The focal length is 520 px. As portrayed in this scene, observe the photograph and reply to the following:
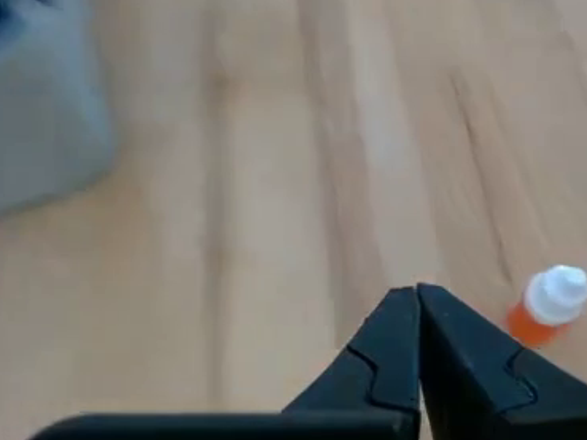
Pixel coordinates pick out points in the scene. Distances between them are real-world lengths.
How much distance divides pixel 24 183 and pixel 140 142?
0.049 m

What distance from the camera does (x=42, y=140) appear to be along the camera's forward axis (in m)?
0.194

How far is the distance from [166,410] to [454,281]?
4.47 inches

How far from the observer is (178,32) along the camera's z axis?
0.270 metres

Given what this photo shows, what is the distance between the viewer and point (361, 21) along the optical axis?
0.864ft

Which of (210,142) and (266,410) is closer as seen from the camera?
(266,410)

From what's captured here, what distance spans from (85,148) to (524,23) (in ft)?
0.717

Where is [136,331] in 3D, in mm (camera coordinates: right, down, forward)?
(-57, 41, 199)

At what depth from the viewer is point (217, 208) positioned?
220 millimetres

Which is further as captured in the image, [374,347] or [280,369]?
[280,369]

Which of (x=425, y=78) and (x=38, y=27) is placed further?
(x=425, y=78)

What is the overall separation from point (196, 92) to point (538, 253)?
0.170m

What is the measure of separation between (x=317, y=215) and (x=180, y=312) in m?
0.065

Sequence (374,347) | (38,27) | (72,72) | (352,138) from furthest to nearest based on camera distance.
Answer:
1. (352,138)
2. (72,72)
3. (38,27)
4. (374,347)

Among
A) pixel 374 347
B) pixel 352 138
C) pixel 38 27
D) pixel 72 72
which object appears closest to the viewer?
pixel 374 347

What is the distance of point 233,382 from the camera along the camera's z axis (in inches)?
7.35

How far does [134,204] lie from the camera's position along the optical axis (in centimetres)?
22.5

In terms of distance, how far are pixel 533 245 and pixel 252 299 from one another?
4.48 inches

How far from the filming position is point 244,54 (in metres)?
0.259

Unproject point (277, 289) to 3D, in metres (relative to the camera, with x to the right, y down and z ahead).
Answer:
(-0.005, 0.027, 0.201)

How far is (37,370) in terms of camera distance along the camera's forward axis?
0.643ft

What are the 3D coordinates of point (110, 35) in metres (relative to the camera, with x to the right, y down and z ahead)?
(-0.091, -0.093, 0.272)

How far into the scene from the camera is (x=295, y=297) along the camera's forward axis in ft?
0.652
